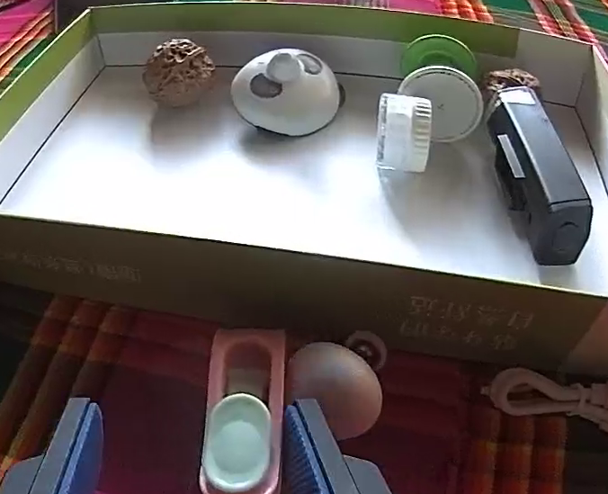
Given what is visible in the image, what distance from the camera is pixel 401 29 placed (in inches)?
9.00

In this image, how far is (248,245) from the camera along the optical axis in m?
0.130

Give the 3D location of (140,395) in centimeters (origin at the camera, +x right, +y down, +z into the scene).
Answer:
(-4.4, 4.1, 14.3)

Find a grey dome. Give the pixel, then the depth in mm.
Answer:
[286, 94], 211 mm

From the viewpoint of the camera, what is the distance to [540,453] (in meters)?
0.133

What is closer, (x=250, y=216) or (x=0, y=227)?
(x=0, y=227)

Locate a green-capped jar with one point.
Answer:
(439, 58)

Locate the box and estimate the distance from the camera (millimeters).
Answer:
(281, 283), 138 millimeters

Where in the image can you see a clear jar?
[403, 132]

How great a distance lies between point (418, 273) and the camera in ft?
0.418

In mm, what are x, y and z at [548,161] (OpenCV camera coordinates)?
(82, -28, 170)

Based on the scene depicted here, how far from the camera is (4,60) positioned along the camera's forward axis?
11.09 inches

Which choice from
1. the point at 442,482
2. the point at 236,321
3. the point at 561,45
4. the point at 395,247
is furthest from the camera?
the point at 561,45

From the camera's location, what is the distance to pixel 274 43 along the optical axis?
243 mm

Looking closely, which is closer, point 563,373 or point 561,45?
point 563,373

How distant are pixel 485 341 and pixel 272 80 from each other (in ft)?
0.423

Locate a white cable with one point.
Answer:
(587, 400)

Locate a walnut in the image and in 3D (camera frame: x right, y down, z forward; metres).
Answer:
[180,74], at (-0.049, -0.071, 0.216)

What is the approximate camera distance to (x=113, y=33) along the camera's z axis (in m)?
0.247

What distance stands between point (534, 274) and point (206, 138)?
0.135 meters

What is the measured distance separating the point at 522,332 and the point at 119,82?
0.211 meters

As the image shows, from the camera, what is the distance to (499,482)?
128 millimetres

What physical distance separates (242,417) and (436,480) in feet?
0.176
